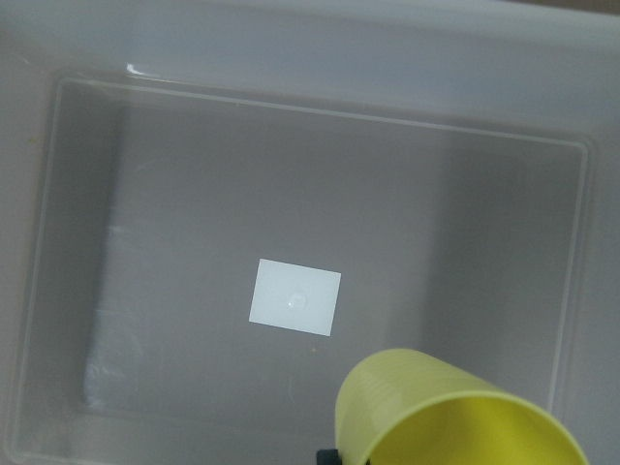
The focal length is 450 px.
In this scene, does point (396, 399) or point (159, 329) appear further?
point (159, 329)

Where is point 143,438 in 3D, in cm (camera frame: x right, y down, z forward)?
(-9.1, 11.1, 24.6)

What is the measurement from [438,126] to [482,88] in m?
0.03

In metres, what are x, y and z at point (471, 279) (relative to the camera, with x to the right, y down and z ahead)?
(0.087, 0.024, 0.243)

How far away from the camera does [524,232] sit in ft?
0.80

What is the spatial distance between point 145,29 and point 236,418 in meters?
0.20

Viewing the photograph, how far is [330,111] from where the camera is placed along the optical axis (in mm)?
244

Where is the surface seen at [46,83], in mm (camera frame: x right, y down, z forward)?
(-144, -83, 245)

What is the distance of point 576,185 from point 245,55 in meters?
0.19

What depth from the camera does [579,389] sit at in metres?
0.24

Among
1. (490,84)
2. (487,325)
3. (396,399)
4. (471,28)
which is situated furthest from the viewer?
(487,325)

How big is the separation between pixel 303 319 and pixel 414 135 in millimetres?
116

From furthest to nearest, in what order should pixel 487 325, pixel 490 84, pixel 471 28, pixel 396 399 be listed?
1. pixel 487 325
2. pixel 490 84
3. pixel 396 399
4. pixel 471 28

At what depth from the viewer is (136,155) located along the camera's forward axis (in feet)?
0.80

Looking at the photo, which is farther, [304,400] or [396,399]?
[304,400]

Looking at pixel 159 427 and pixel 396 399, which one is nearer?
pixel 396 399

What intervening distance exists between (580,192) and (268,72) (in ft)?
0.58

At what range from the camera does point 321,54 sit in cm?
20.0

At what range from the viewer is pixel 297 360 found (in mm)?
244

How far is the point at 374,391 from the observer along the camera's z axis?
0.633 feet

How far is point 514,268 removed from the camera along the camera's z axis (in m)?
0.24

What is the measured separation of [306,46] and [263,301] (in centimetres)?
13.0

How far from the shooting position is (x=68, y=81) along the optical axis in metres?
0.24
